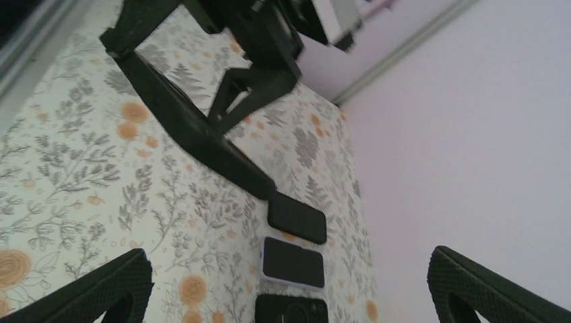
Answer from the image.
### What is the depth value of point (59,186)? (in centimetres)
Roughly 35.4 centimetres.

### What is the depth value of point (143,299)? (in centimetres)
Roughly 9.1 centimetres.

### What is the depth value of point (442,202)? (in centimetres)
Roughly 61.7 centimetres.

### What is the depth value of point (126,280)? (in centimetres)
Roughly 8.2 centimetres.

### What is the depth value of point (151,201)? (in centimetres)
Roughly 42.0 centimetres.

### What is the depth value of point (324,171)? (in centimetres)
Roughly 74.0 centimetres.

